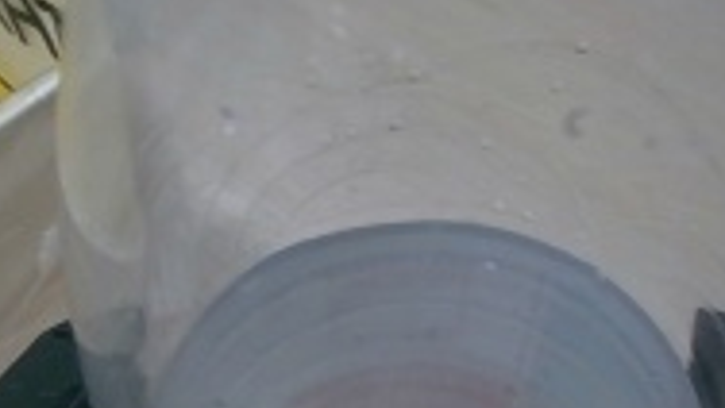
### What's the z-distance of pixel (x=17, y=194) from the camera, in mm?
Approx. 136 millimetres

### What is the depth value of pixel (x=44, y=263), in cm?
Approx. 15 centimetres

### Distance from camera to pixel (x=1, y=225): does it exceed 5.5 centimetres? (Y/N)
Y

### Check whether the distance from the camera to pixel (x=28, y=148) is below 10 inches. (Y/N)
Y

